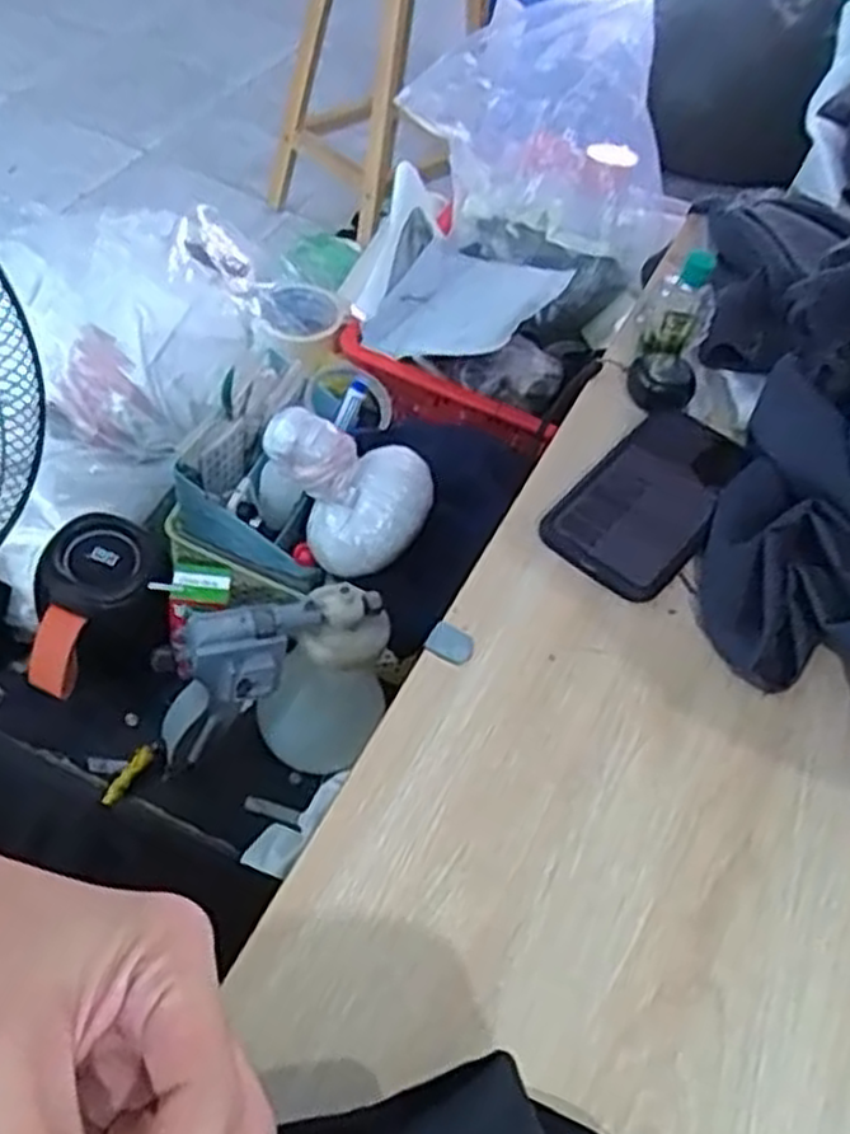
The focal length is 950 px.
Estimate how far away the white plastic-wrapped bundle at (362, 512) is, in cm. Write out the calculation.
Opposite edges: (319, 566), (425, 461)
Actual span parallel to the image plane ≈ 12.7 cm
Span in pixels = √((425 − 319)² + (566 − 461)²) = 149 px
Depth = focal length × actual span ÷ span in pixels = 950 × 12.7 ÷ 149 = 81.0 cm
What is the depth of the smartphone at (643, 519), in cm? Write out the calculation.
Opposite edges: (708, 428), (584, 573)
Actual span parallel to the image plane ≈ 11.5 cm
Span in pixels = √((708 − 584)² + (573 − 428)²) = 191 px
Depth = focal length × actual span ÷ span in pixels = 950 × 11.5 ÷ 191 = 57.2 cm
